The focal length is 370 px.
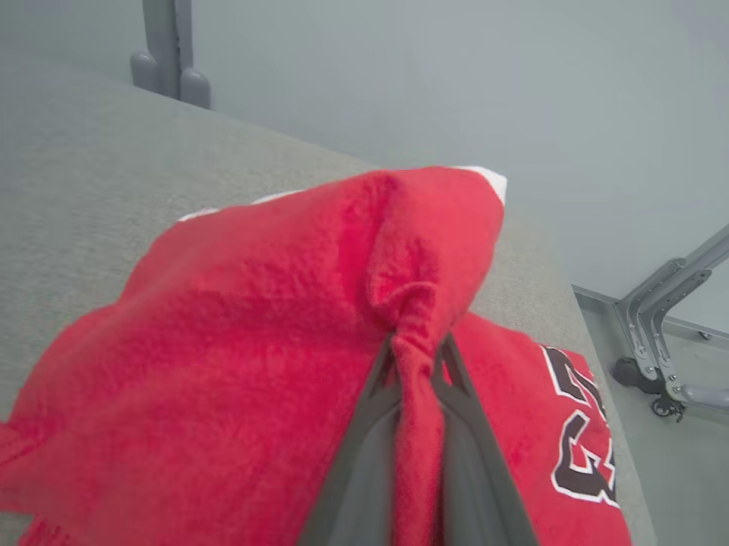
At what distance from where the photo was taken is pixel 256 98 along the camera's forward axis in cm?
63.9

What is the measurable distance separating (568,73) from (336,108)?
35.7 cm

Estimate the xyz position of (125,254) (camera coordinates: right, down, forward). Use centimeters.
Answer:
(-12.8, -1.0, 21.7)

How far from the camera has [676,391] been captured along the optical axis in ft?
2.407

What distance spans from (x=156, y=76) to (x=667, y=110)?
31.61 inches

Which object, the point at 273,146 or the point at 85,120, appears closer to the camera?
the point at 85,120

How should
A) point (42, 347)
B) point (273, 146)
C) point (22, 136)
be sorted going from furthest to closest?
1. point (273, 146)
2. point (22, 136)
3. point (42, 347)

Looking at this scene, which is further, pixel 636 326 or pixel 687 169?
pixel 636 326

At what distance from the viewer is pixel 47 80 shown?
0.321 meters

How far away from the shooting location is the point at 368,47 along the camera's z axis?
55.7 centimetres

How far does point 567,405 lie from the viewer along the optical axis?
179 millimetres

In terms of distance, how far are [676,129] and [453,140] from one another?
365 millimetres

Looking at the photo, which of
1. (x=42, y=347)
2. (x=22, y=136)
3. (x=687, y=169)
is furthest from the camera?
(x=687, y=169)

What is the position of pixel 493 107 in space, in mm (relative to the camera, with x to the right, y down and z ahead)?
(201, -262, 587)

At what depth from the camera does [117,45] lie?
608mm

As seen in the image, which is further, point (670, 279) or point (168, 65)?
point (670, 279)

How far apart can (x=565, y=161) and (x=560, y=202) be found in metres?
0.084

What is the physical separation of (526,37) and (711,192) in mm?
467

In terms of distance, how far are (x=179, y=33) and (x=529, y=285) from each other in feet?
2.002

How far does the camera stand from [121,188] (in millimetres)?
252

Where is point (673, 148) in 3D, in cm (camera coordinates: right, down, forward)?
(52.0, -21.5, 58.3)

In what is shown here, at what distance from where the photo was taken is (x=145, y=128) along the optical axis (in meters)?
0.308

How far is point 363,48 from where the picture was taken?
0.560m
